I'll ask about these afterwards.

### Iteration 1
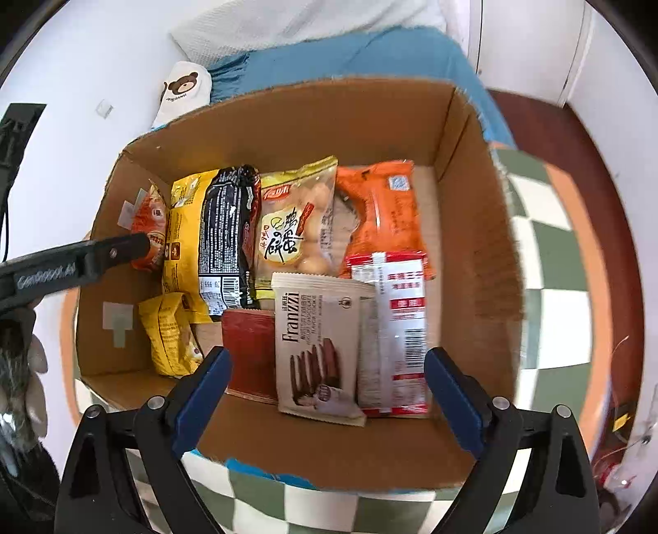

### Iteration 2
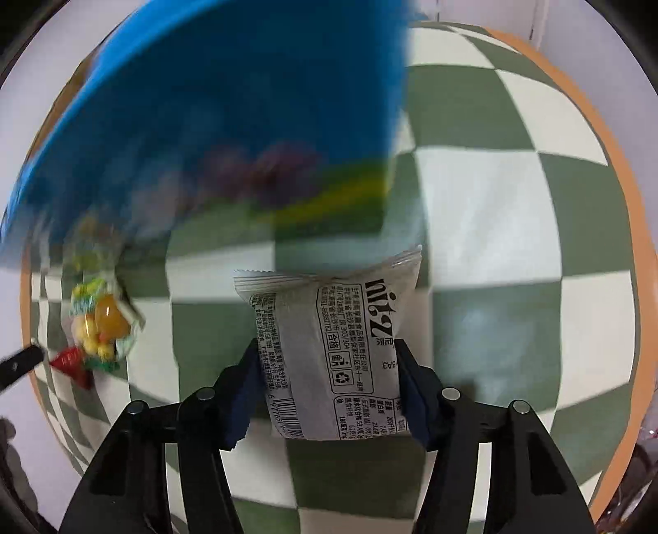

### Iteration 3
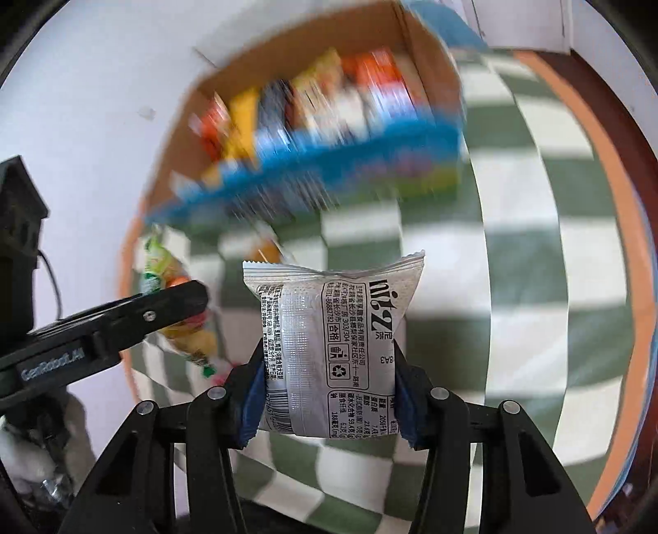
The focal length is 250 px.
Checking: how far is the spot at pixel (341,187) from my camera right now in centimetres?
Its depth is about 21.0 centimetres.
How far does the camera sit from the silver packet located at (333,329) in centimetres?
I'd say 9.9 centimetres.
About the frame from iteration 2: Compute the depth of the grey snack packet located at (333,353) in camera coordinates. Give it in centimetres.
9.4 centimetres, roughly.
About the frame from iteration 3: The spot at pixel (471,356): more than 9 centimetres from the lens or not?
Yes
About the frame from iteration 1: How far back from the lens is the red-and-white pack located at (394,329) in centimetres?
Roughly 19.0 centimetres.
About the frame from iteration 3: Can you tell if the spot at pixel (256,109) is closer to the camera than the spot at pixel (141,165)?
Yes
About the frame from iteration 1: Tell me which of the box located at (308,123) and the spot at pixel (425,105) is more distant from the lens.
The box located at (308,123) is further away.
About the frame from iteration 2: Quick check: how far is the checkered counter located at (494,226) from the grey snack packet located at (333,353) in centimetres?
My estimate is 9.6 centimetres.
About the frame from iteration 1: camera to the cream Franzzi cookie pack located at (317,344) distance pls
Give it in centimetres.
Maybe 18.1 centimetres.
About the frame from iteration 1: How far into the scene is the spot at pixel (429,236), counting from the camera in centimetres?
Somewhere near 21.4 centimetres.
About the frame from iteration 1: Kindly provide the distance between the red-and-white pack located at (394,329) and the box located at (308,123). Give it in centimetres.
Around 18.0 centimetres, point to point.
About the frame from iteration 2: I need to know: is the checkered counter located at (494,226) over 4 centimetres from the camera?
Yes
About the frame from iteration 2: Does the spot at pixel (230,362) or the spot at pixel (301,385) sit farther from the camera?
Probably the spot at pixel (230,362).
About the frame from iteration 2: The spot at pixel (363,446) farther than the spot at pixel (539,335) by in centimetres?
That's about 2.4 centimetres.
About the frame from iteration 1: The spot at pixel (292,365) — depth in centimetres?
Around 18.5 centimetres.
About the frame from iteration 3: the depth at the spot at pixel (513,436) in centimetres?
The camera is 5.0 centimetres from the spot at pixel (513,436).
